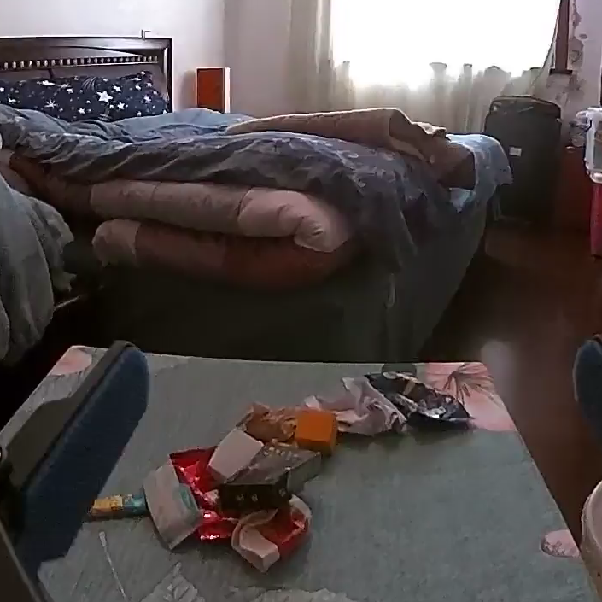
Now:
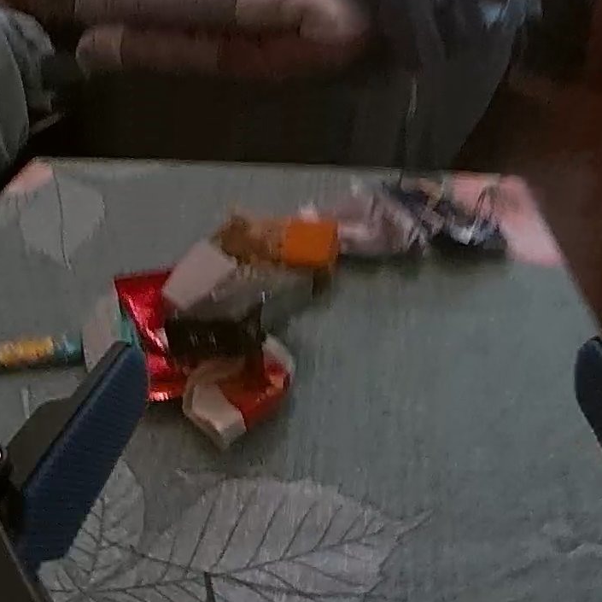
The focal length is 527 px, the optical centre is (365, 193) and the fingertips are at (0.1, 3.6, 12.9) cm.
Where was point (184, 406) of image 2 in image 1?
[233, 543]
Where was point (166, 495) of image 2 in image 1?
out of view
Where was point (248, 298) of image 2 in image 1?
[278, 470]
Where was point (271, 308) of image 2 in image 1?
[293, 476]
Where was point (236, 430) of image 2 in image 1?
[273, 557]
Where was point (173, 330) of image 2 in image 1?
[224, 493]
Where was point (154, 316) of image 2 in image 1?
[202, 481]
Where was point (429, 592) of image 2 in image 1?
out of view
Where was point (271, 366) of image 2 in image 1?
[295, 515]
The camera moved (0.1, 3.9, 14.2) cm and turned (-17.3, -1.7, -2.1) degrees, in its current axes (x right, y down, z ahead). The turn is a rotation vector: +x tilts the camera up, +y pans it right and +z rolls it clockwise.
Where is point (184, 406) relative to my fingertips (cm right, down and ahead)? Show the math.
Same point in image 1: (233, 543)
Lens distortion: too large to triangulate
Depth by eye ≈ 27.6 cm
Right of the camera ≈ -10.5 cm
Down from the camera ≈ 12.4 cm
Offset = (right, down, depth) - fingertips = (-10.5, 12.4, 27.6) - (0.1, 3.6, 12.9) = (-10.6, 8.8, 14.7) cm
Between the fingers? no
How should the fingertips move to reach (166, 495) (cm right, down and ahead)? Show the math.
Same point in image 1: out of view, so can't triangulate
Depth by eye ≈ 23.8 cm
Right of the camera ≈ -10.9 cm
Down from the camera ≈ 16.5 cm
Offset = (right, down, depth) - fingertips = (-10.9, 16.5, 23.8) - (0.1, 3.6, 12.9) = (-11.0, 12.9, 10.9) cm
Between the fingers? no
